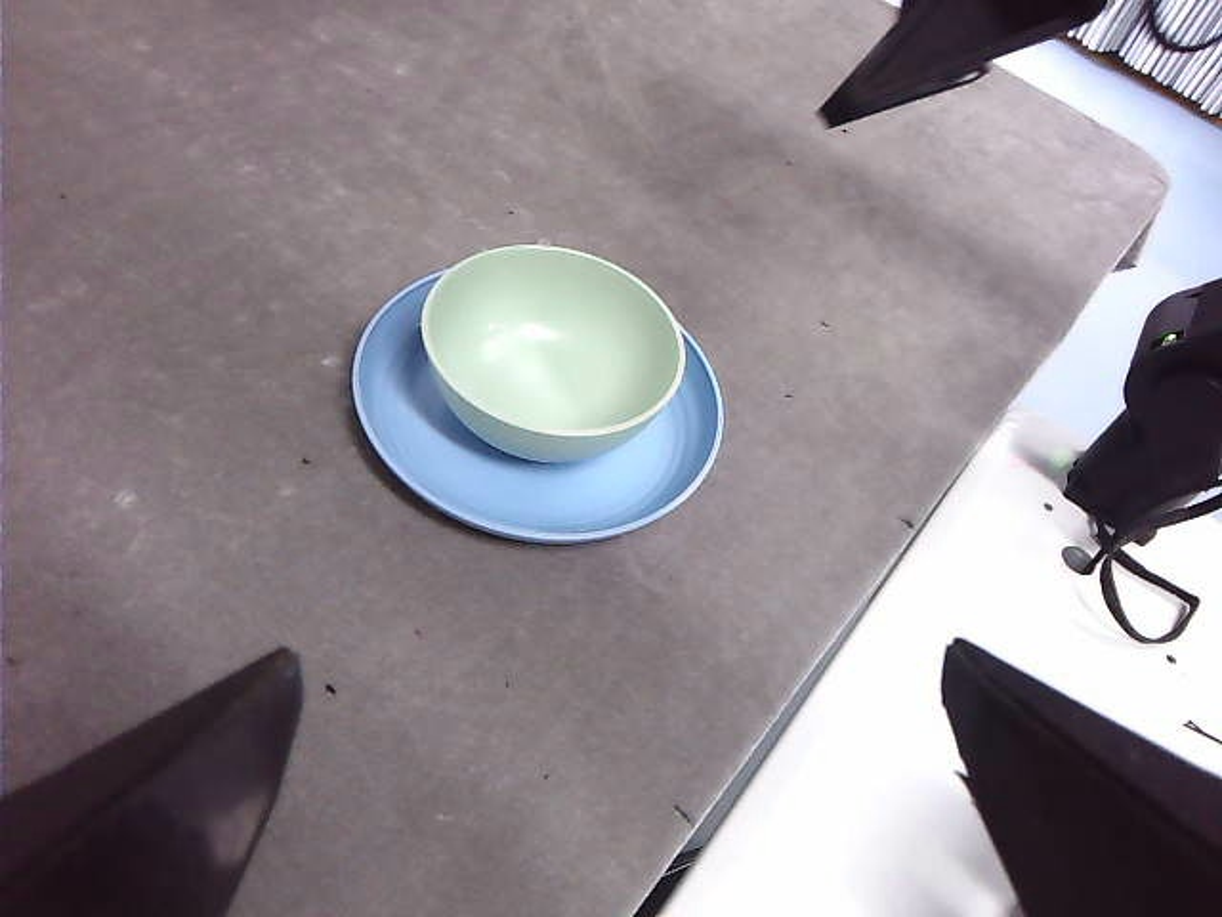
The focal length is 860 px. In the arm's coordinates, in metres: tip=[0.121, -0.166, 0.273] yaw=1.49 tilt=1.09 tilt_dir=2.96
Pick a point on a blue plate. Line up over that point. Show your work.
Blue plate: at (608, 495)
Going straight down, the gripper lands: below the image
Gap right in the image: about 0.033 m
Gap up in the image: about 0.226 m
Image right, in the arm's axes = (cos(yaw), sin(yaw)) = (cos(1.49), sin(1.49)) = (0.081, 0.997)
Image up, in the arm's axes = (-sin(yaw), cos(yaw)) = (-0.997, 0.081)
Move = gap right * image right + gap up * image up = 0.033 * (0.081, 0.997) + 0.226 * (-0.997, 0.081) = (-0.223, 0.051) m
Target = tip + move = (0.121, -0.166) + (-0.223, 0.051) = (-0.102, -0.115) m
Distance to move = sqrt((-0.223)^2 + 0.051^2) = 0.229 m
Already lined up (within 0.02 m)? 0.229 >= 0.02, so no
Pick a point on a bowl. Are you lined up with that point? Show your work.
Bowl: at (554, 352)
Going straight down, the gripper lands: below the image
Gap right in the image: about -0.001 m
Gap up in the image: about 0.321 m
Image right, in the arm's axes = (cos(yaw), sin(yaw)) = (cos(1.49), sin(1.49)) = (0.081, 0.997)
Image up, in the arm's axes = (-sin(yaw), cos(yaw)) = (-0.997, 0.081)
Move = gap right * image right + gap up * image up = -0.001 * (0.081, 0.997) + 0.321 * (-0.997, 0.081) = (-0.320, 0.025) m
Target = tip + move = (0.121, -0.166) + (-0.320, 0.025) = (-0.199, -0.141) m
Distance to move = sqrt((-0.320)^2 + 0.025^2) = 0.321 m
Lined up (within 0.02 m)? 0.321 >= 0.02, so no
